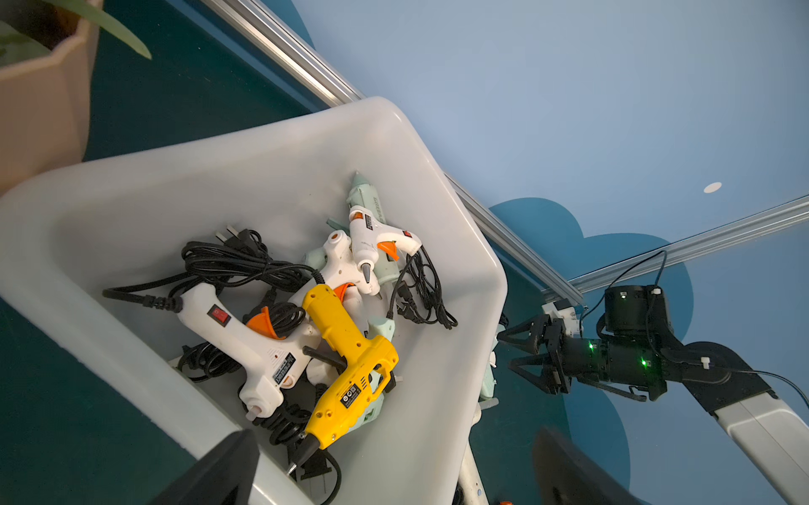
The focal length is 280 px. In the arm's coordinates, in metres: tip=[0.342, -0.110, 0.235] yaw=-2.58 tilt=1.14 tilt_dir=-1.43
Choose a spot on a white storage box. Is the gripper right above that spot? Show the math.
White storage box: pixel (99, 223)
Spot straight below the gripper: (227, 437)
Error right in the image ≈ -0.113 m
Error up in the image ≈ 0.095 m
Image right, in the arm's axes = (cos(yaw), sin(yaw)) = (cos(-2.58), sin(-2.58)) = (-0.846, -0.533)
Image up, in the arm's axes = (-sin(yaw), cos(yaw)) = (0.533, -0.846)
Move = error right · image right + error up · image up = -0.113 · (-0.846, -0.533) + 0.095 · (0.533, -0.846) = (0.146, -0.020) m
Goal = tip + move = (0.342, -0.110) + (0.146, -0.020) = (0.488, -0.130) m
Distance to move = √(0.146² + (-0.020)²) = 0.147 m
Lined up (within 0.02 m)? 0.147 ≥ 0.02, so no
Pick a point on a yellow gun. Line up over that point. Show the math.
Yellow gun: pixel (369, 356)
Spot straight below the gripper: (227, 437)
Error right in the image ≈ 0.082 m
Error up in the image ≈ 0.062 m
Image right, in the arm's axes = (cos(yaw), sin(yaw)) = (cos(-2.58), sin(-2.58)) = (-0.846, -0.533)
Image up, in the arm's axes = (-sin(yaw), cos(yaw)) = (0.533, -0.846)
Move = error right · image right + error up · image up = 0.082 · (-0.846, -0.533) + 0.062 · (0.533, -0.846) = (-0.036, -0.096) m
Goal = tip + move = (0.342, -0.110) + (-0.036, -0.096) = (0.306, -0.206) m
Distance to move = √((-0.036)² + (-0.096)²) = 0.103 m
Lined up to begin with (within 0.02 m)? 0.103 ≥ 0.02, so no
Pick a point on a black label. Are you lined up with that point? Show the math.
Black label: pixel (287, 363)
Spot straight below the gripper: (227, 437)
Error right in the image ≈ 0.020 m
Error up in the image ≈ 0.051 m
Image right, in the arm's axes = (cos(yaw), sin(yaw)) = (cos(-2.58), sin(-2.58)) = (-0.846, -0.533)
Image up, in the arm's axes = (-sin(yaw), cos(yaw)) = (0.533, -0.846)
Move = error right · image right + error up · image up = 0.020 · (-0.846, -0.533) + 0.051 · (0.533, -0.846) = (0.010, -0.054) m
Goal = tip + move = (0.342, -0.110) + (0.010, -0.054) = (0.352, -0.164) m
Distance to move = √(0.010² + (-0.054)²) = 0.055 m
Lined up (within 0.02 m)? 0.055 ≥ 0.02, so no
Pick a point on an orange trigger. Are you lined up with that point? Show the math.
Orange trigger: pixel (389, 246)
Spot straight below the gripper: (227, 437)
Error right in the image ≈ 0.116 m
Error up in the image ≈ 0.198 m
Image right, in the arm's axes = (cos(yaw), sin(yaw)) = (cos(-2.58), sin(-2.58)) = (-0.846, -0.533)
Image up, in the arm's axes = (-sin(yaw), cos(yaw)) = (0.533, -0.846)
Move = error right · image right + error up · image up = 0.116 · (-0.846, -0.533) + 0.198 · (0.533, -0.846) = (0.007, -0.229) m
Goal = tip + move = (0.342, -0.110) + (0.007, -0.229) = (0.349, -0.339) m
Distance to move = √(0.007² + (-0.229)²) = 0.229 m
Lined up (within 0.02 m)? 0.229 ≥ 0.02, so no
